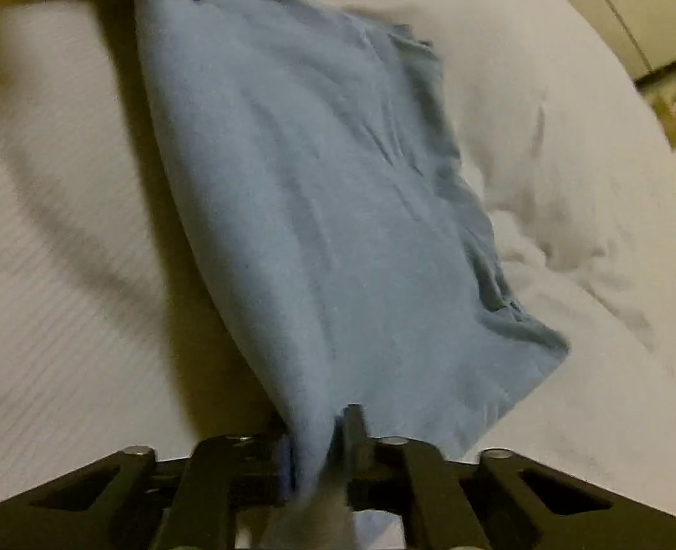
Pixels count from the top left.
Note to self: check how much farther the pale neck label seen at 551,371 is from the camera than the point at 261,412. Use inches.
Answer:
This image doesn't seem to have a pale neck label in it.
